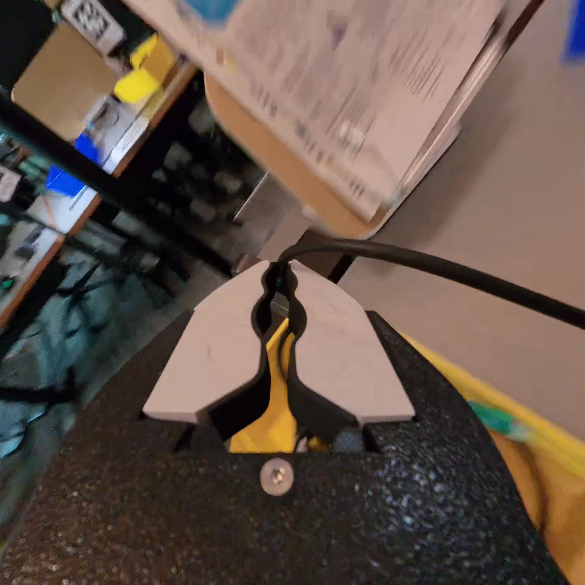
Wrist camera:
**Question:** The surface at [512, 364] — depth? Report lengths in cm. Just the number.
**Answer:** 29.7

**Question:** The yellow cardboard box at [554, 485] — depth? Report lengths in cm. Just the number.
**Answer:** 25.0

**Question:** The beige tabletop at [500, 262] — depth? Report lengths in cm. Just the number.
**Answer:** 33.6

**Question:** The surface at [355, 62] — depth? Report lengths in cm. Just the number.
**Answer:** 27.2

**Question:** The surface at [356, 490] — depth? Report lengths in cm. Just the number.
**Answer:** 4.8

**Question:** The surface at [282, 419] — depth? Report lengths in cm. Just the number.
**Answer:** 37.9

